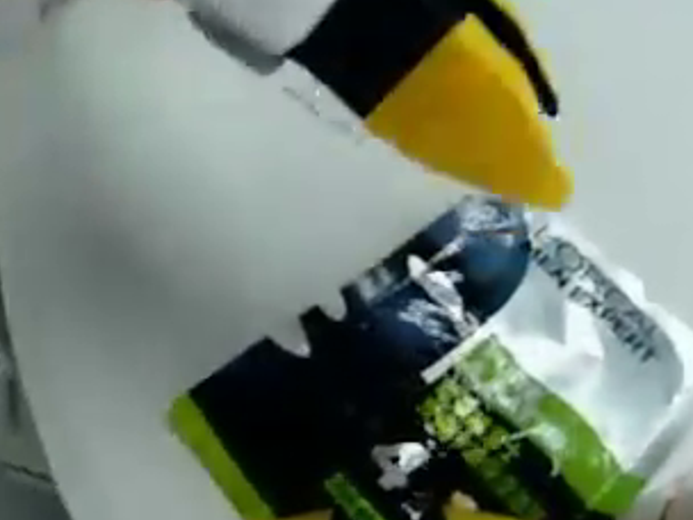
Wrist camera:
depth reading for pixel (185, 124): 22.2 centimeters.
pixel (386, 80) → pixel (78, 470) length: 13.9 centimeters.
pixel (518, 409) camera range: 13.3 centimeters.
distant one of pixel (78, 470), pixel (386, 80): Pixel (78, 470).
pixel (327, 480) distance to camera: 12.2 centimeters.
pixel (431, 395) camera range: 13.6 centimeters.
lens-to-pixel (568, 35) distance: 29.8 centimeters.
